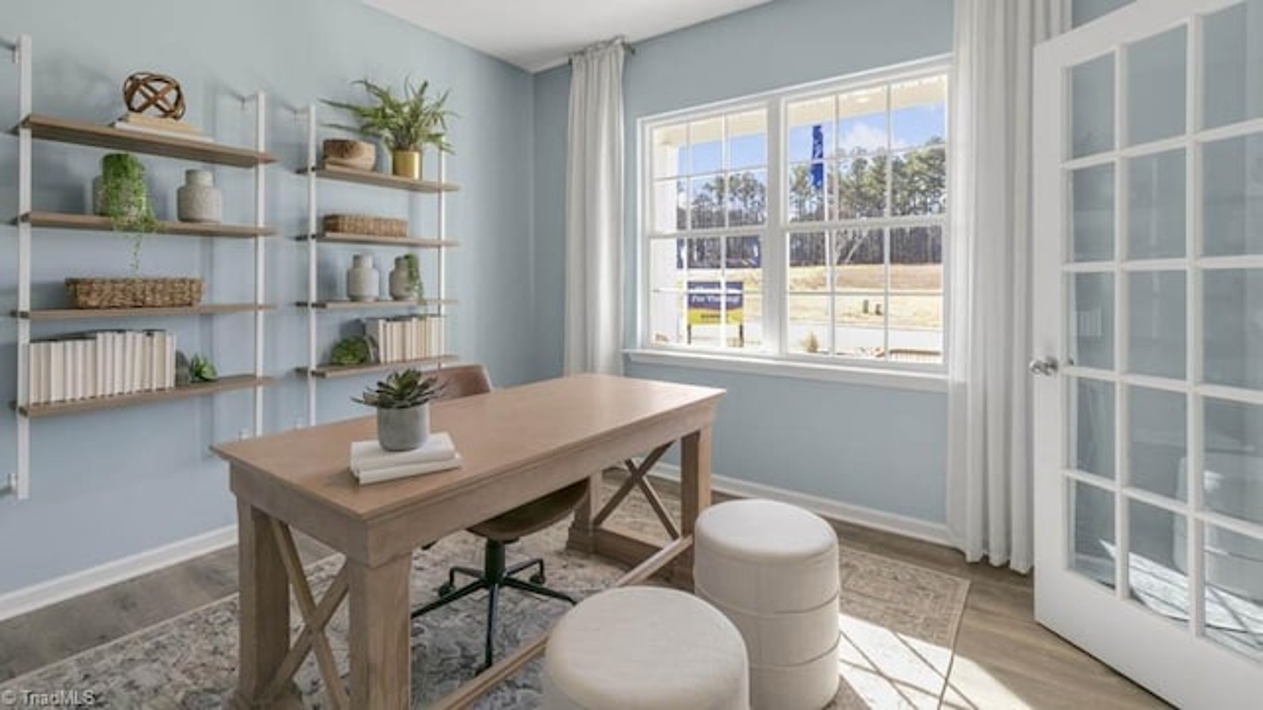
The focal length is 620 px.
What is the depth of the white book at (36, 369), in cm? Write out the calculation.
Endpoints: (37, 341), (35, 403)
True size ≈ 22.4 cm
Size in pixels = √((37 - 35)² + (403 - 341)²) = 62 px
Distance from the camera = focal length × true size / size in pixels = 620 × 22.4 / 62 = 224.0 cm
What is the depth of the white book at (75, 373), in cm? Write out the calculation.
Endpoints: (76, 340), (76, 399)
True size ≈ 22.5 cm
Size in pixels = 399 - 340 = 59 px
Distance from the camera = focal length × true size / size in pixels = 620 × 22.5 / 59 = 236.4 cm
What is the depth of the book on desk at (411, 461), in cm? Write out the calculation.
Endpoints: (349, 466), (457, 451)
True size ≈ 24.5 cm
Size in pixels = √((457 - 349)² + (466 - 451)²) = 109 px
Distance from the camera = focal length × true size / size in pixels = 620 × 24.5 / 109 = 139.4 cm
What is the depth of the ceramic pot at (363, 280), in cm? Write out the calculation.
Endpoints: (363, 253), (363, 301)
True size ≈ 25.3 cm
Size in pixels = 301 - 253 = 48 px
Distance from the camera = focal length × true size / size in pixels = 620 × 25.3 / 48 = 326.8 cm
